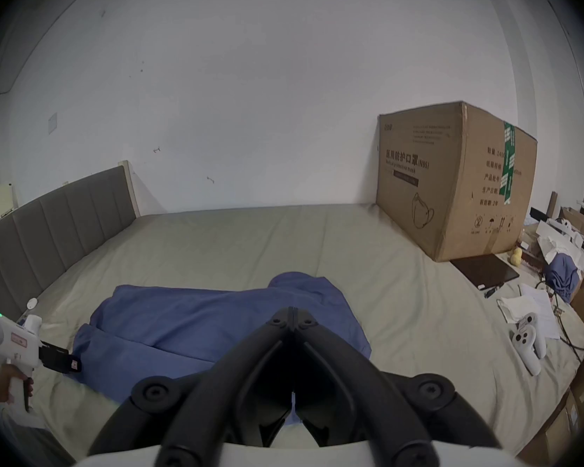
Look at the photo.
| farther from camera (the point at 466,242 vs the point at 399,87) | the point at 399,87 |
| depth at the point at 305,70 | 0.774 meters |
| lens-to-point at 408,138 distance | 0.647 meters |
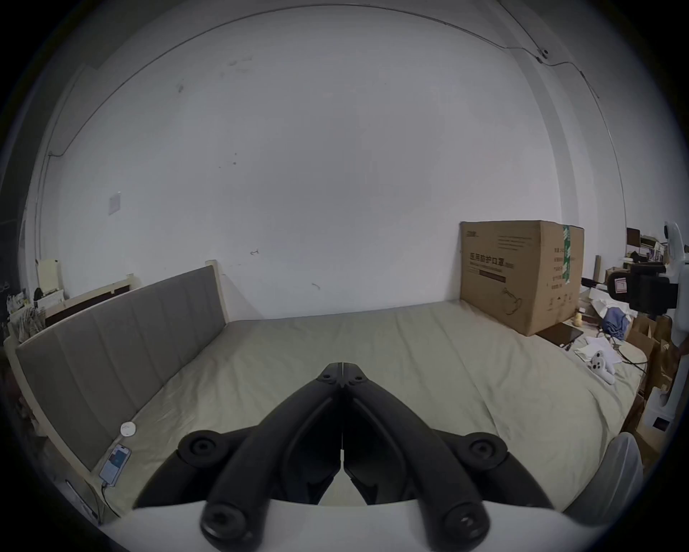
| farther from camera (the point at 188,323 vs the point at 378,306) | the point at 378,306 |
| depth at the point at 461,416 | 0.374 meters |
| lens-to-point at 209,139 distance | 0.910 meters |
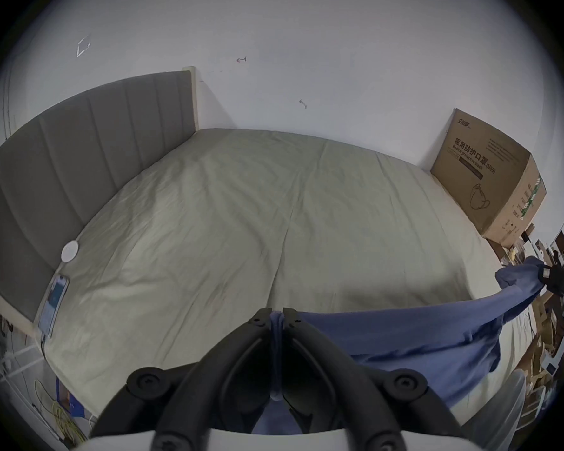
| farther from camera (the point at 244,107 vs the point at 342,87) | the point at 244,107 |
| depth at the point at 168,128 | 0.612 meters |
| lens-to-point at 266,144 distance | 0.717 meters |
